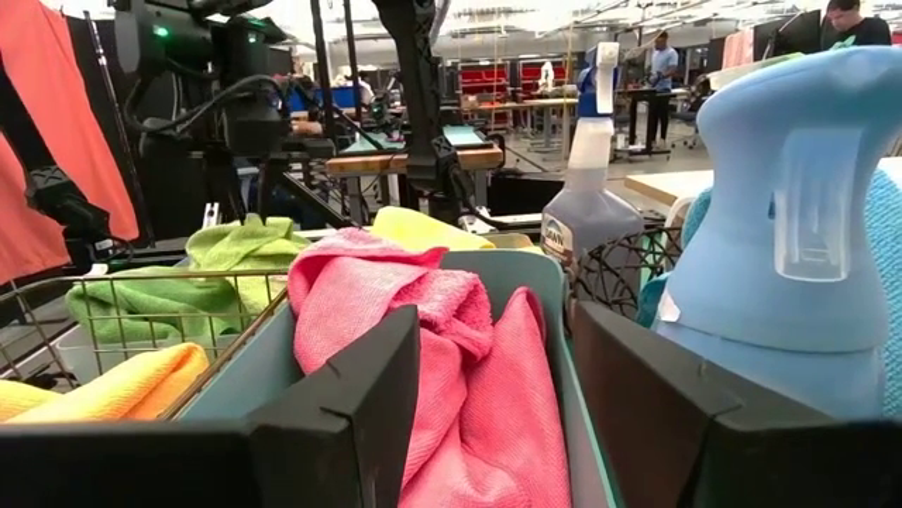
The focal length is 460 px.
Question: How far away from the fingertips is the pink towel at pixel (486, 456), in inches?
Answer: 7.8

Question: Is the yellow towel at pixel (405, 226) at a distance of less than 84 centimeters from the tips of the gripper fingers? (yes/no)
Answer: Yes

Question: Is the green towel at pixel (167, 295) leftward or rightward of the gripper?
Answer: left

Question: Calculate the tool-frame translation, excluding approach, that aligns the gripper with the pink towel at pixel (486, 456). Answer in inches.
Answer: right: 0.5, then down: 6.1

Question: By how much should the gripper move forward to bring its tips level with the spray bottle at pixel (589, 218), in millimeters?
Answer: 327

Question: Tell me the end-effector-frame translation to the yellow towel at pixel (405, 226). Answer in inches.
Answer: left: 2.4, then down: 3.8, then forward: 16.0

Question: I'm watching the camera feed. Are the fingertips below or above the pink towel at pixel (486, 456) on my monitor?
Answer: Above

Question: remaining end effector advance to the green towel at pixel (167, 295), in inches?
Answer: 9.5

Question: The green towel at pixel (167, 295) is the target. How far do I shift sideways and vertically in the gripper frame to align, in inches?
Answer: left: 9.5, then down: 4.1

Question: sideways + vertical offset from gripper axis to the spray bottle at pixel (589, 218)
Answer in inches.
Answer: right: 4.8, then down: 2.5

